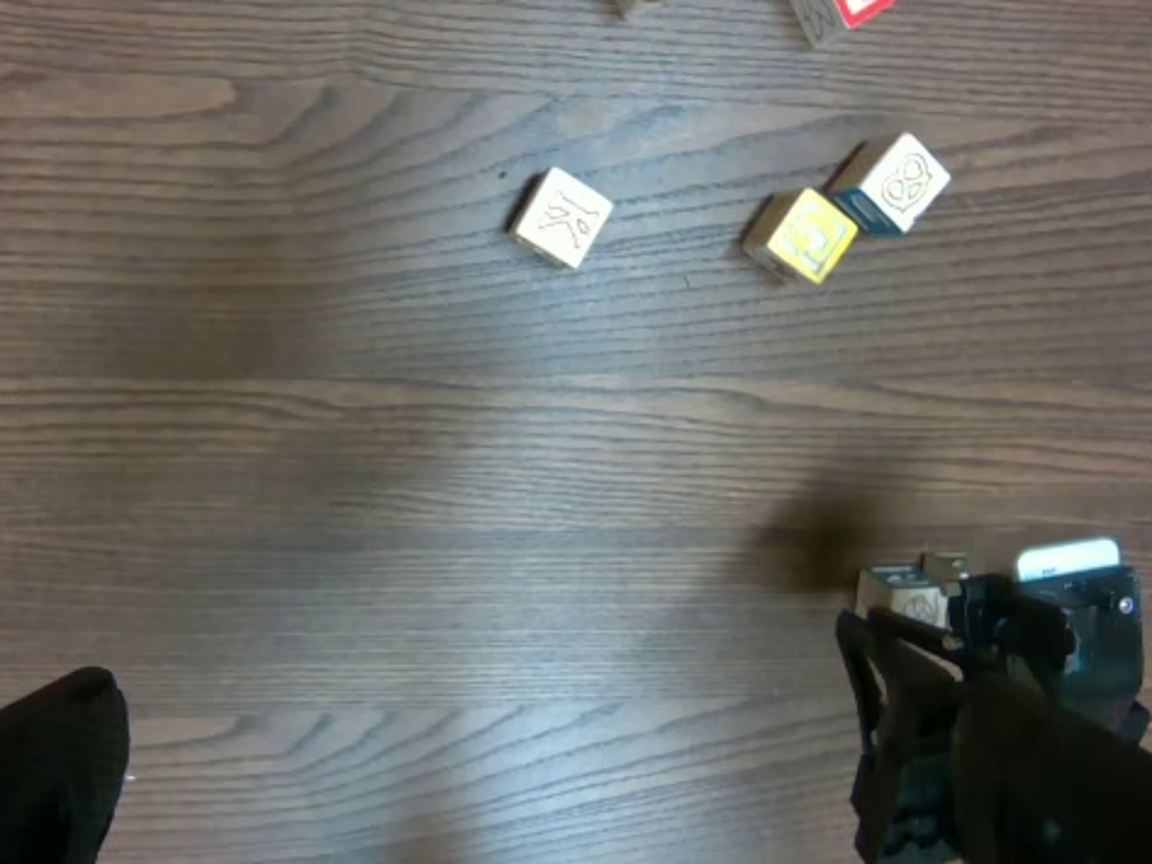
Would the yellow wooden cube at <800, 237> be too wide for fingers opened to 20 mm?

Yes.

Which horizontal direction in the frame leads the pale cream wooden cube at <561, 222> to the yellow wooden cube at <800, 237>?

right

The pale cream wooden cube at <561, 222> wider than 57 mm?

No.

